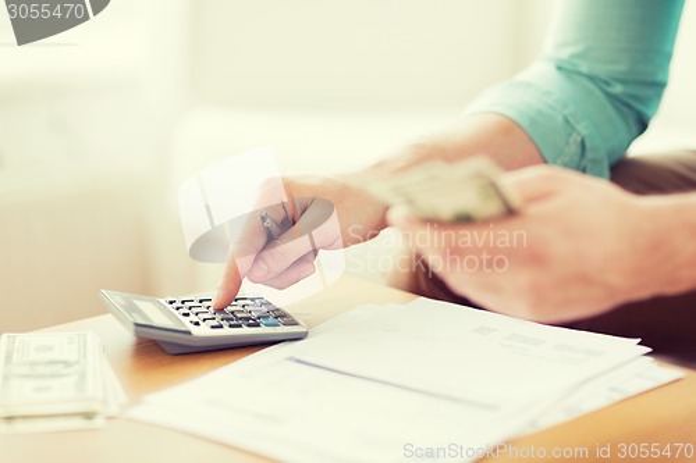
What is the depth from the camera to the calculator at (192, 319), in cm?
147.8
